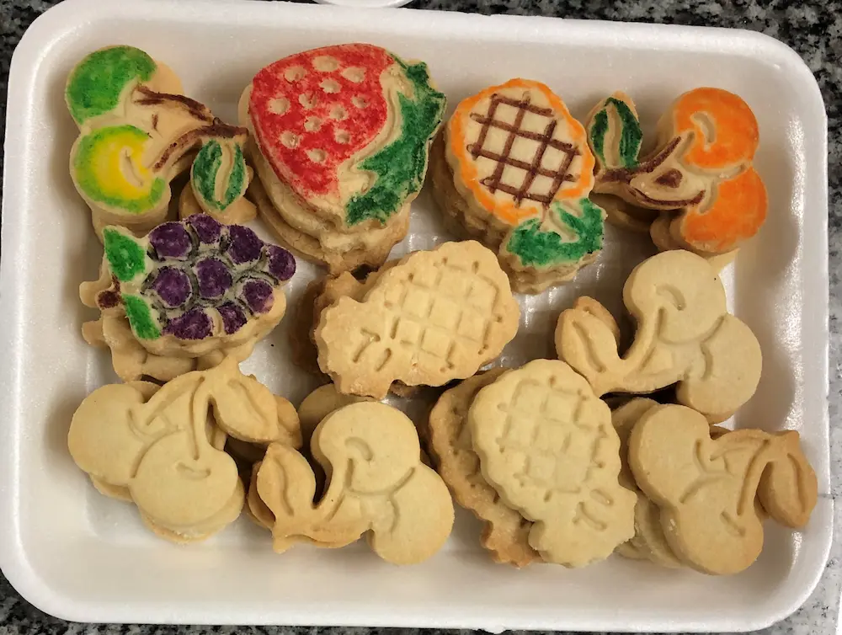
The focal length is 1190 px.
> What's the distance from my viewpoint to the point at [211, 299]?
around 33.1 cm
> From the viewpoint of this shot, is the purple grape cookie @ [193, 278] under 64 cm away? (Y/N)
Y
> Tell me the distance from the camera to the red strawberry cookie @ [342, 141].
around 34.0 cm
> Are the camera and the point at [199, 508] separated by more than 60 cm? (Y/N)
N
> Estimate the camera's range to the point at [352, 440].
around 33.4 cm
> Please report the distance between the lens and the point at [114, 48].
around 34.0 cm
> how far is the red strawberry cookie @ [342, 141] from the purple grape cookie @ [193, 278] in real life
around 5.7 cm
